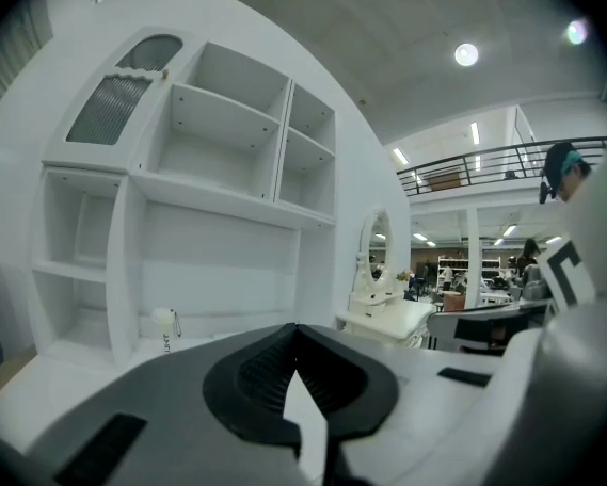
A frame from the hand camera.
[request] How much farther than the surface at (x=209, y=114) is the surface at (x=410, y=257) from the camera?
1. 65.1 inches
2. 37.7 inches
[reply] 1
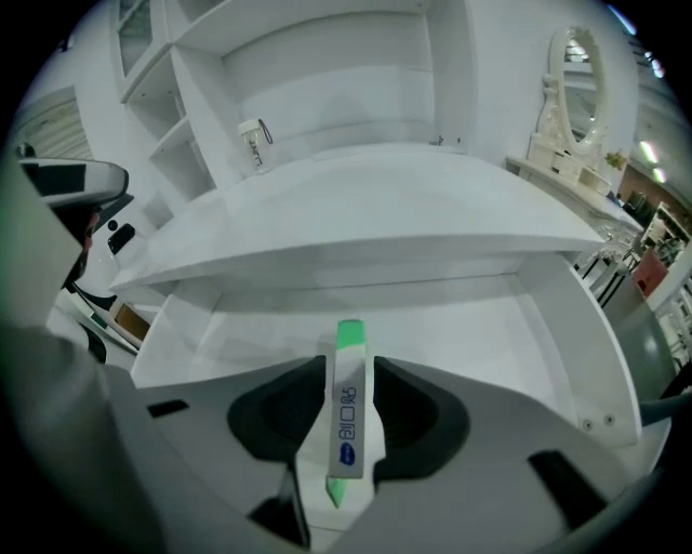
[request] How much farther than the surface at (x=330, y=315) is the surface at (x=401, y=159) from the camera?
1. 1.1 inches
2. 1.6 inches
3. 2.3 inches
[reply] 3
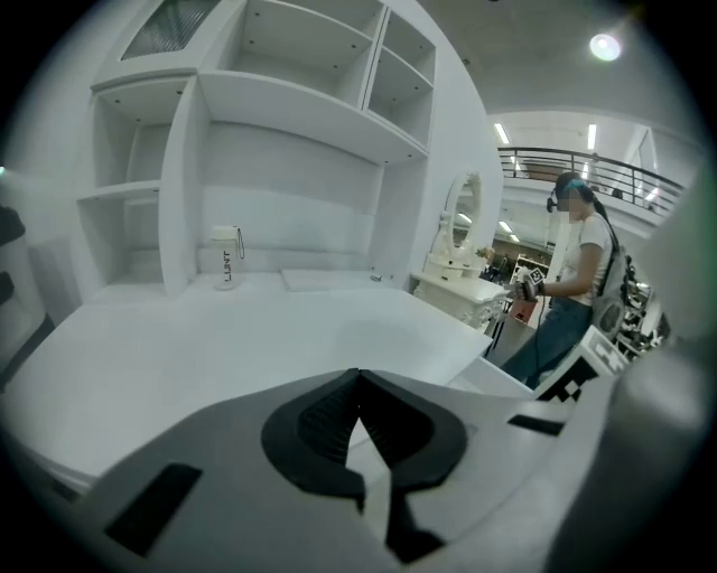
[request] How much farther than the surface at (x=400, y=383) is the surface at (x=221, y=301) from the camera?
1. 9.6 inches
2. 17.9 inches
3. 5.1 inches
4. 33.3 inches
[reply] 1
